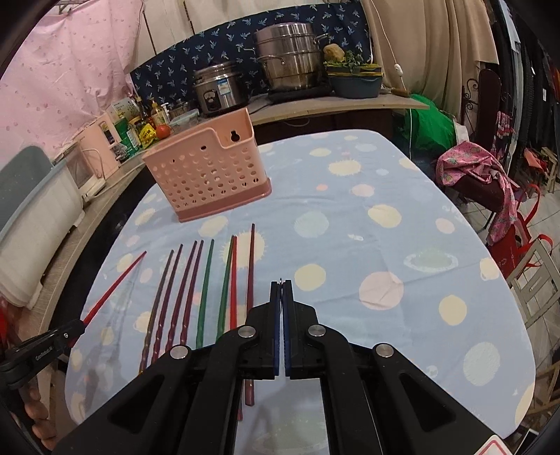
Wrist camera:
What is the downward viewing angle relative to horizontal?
~42°
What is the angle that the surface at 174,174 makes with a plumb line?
~1°
